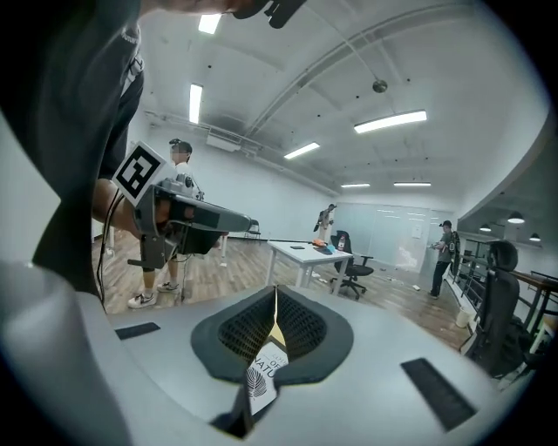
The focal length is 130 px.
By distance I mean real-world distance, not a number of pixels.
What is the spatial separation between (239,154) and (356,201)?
5.497 meters

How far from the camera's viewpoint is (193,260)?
218.0 centimetres

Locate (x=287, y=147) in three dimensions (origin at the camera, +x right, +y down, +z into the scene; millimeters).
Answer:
(396, -2748, 4601)

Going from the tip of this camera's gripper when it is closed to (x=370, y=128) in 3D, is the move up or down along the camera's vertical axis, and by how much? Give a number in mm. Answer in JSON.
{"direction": "up", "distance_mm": 1623}

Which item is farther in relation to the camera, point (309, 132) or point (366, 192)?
point (366, 192)

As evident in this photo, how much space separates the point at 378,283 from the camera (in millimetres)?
2421

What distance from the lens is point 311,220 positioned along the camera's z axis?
6.138 metres

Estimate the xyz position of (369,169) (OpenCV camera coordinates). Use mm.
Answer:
(3857, -2140, 4670)

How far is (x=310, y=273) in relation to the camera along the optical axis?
6.433ft

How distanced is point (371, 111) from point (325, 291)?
3773 millimetres

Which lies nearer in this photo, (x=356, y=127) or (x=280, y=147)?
(x=356, y=127)

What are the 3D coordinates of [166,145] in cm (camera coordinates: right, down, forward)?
(-332.5, -227.0, 300.7)

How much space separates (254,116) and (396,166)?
16.753 ft

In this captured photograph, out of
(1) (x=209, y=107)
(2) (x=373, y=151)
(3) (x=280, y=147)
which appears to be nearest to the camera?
(1) (x=209, y=107)

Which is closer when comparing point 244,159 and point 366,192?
point 244,159

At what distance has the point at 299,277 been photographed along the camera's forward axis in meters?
1.104

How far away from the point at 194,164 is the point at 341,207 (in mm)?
6572

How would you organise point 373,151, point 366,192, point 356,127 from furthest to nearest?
point 366,192, point 373,151, point 356,127

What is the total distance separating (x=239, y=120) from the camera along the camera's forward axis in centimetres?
298.1

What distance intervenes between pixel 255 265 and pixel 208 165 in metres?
3.375

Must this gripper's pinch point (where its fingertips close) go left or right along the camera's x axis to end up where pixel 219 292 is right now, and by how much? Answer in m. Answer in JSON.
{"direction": "left", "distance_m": 0.731}

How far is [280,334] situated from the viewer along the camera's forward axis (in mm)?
345

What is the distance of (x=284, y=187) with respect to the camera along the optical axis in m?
5.252

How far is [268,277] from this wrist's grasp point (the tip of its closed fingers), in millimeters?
1568

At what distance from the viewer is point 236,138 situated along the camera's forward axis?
335.6cm

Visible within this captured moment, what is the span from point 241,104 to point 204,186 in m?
2.551

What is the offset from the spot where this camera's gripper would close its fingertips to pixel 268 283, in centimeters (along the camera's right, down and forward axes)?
(-9.8, 71.7, 141.8)
